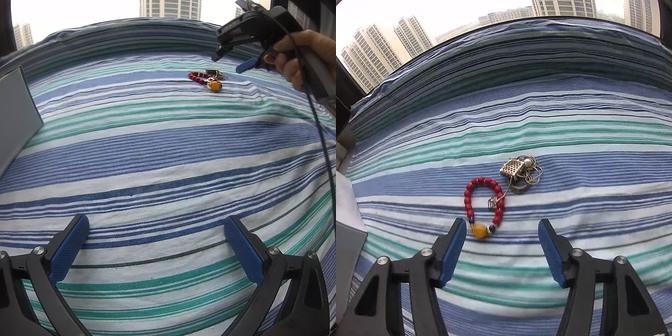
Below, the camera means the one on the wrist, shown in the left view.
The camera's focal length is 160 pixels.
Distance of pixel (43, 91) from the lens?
249 millimetres
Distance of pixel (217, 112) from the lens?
202 millimetres
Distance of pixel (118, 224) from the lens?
106 millimetres
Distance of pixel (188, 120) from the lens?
185 millimetres
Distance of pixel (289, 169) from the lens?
150 millimetres
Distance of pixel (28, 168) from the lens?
126 millimetres
